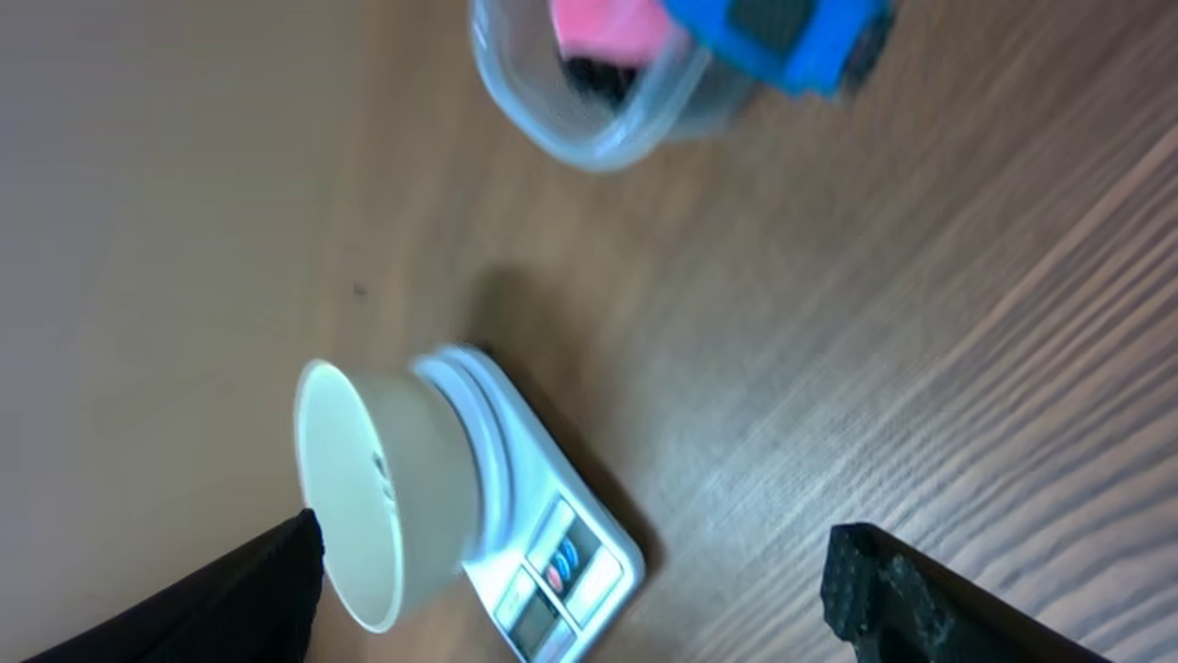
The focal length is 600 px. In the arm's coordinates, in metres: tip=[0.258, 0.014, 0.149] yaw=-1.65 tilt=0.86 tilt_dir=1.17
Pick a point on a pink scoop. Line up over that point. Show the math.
Pink scoop: at (615, 30)
Spot straight below the gripper: (941, 376)
Gap right in the picture ≈ -0.097 m
Gap up in the picture ≈ 0.117 m
Picture right, in the arm's axes = (cos(yaw), sin(yaw)) = (cos(-1.65), sin(-1.65)) = (-0.079, -0.997)
Picture up, in the arm's axes = (-sin(yaw), cos(yaw)) = (0.997, -0.079)
Move = gap right · picture right + gap up · picture up = -0.097 · (-0.079, -0.997) + 0.117 · (0.997, -0.079) = (0.124, 0.087) m
Target = tip + move = (0.258, 0.014) + (0.124, 0.087) = (0.382, 0.101) m
Length of the move = √(0.124² + 0.087²) = 0.151 m
Lined up to begin with (within 0.02 m)? 0.151 ≥ 0.02, so no
